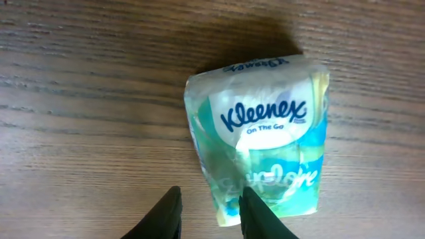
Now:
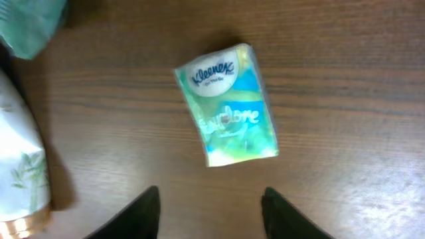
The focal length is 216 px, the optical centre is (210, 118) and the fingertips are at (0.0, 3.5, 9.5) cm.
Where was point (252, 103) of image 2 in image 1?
[315, 162]
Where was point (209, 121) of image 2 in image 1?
[240, 181]
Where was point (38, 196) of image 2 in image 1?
out of view
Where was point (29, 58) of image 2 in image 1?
out of view
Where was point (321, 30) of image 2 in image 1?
[402, 49]
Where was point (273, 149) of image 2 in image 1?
[314, 206]
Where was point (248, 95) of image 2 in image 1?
[315, 153]
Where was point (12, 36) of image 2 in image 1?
out of view
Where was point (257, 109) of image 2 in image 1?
[316, 167]
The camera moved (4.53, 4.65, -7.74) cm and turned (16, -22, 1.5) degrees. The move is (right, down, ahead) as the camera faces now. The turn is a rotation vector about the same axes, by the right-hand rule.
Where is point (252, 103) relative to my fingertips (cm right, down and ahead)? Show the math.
Match in image 1: (315, 162)
Lens distortion: small
Without the rotation = (315, 162) rotated by (-16, 22, -1.5) degrees = (480, 257)
Disparity in x = 480 - 252 = 228 px
Pixels from centre = 480 - 210 = 270 px
Depth = (focal length * move right - pixels from centre * move ahead) / disparity = (216 * 4.53 - 270 * (-7.74)) / 228 = (978.48 - (-2089.8)) / 228 = 3068.28 / 228 = 13.5 cm
Right of the camera = (x - centre x) * depth / focal length = (252 - 210) * 13.5 / 216 = 2.6 cm
Down from the camera = (y - centre y) * depth / focal length = (103 - 118) * 13.5 / 216 = -0.9 cm
Offset = (right, down, depth) - fingertips = (2.6, -0.9, 13.5) - (0.0, 3.5, 9.5) = (2.6, -4.4, 4.0) cm
Would the fingertips close on that exact spot? no
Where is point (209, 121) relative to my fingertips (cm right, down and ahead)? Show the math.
Match in image 1: (240, 181)
Lens distortion: small
Without the rotation = (240, 181) rotated by (-16, 22, -1.5) degrees = (351, 270)
Disparity in y = 270 - 121 = 149 px
Pixels from centre = 270 - 118 = 152 px
Depth = (focal length * move down - pixels from centre * move ahead) / disparity = (216 * 4.65 - 152 * (-7.74)) / 149 = (1004.4 - (-1176.48)) / 149 = 2180.88 / 149 = 14.6 cm
Right of the camera = (x - centre x) * depth / focal length = (209 - 210) * 14.6 / 216 = -0.1 cm
Down from the camera = (y - centre y) * depth / focal length = (121 - 118) * 14.6 / 216 = 0.2 cm
Offset = (right, down, depth) - fingertips = (-0.1, 0.2, 14.6) - (0.0, 3.5, 9.5) = (-0.1, -3.3, 5.1) cm
Would the fingertips close on that exact spot? no
